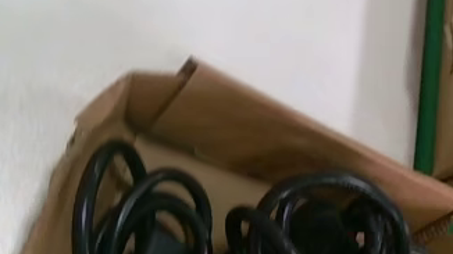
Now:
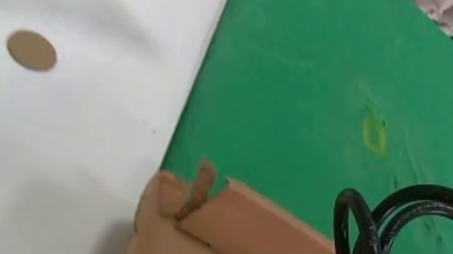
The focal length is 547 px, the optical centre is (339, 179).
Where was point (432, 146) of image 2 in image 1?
out of view
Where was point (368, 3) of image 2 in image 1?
out of view
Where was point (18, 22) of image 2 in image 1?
out of view
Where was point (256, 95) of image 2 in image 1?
out of view
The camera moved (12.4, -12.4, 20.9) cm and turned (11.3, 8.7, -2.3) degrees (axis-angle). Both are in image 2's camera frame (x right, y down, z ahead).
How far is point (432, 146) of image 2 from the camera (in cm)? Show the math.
Match in image 1: out of view, so can't triangulate
Estimated depth ~ 58.8 cm
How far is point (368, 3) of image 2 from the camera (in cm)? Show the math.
Match in image 1: out of view, so can't triangulate
Estimated depth ~ 62.6 cm
